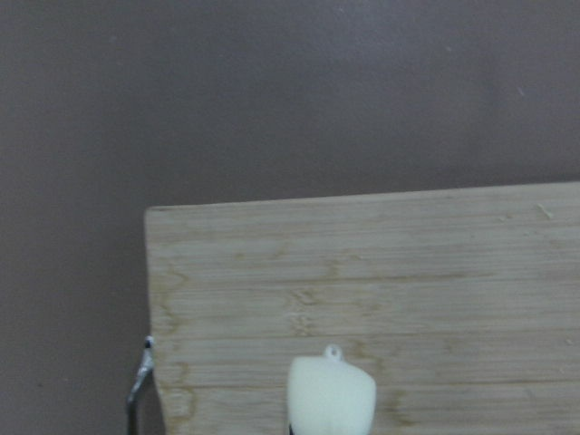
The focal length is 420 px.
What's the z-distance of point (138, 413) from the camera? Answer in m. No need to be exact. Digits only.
0.22
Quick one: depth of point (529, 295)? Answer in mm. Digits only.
187
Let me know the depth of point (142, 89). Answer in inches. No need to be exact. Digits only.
9
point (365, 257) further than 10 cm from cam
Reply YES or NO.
YES
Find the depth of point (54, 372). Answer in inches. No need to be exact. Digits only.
9
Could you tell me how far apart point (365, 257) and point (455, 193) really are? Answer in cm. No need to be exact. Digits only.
5
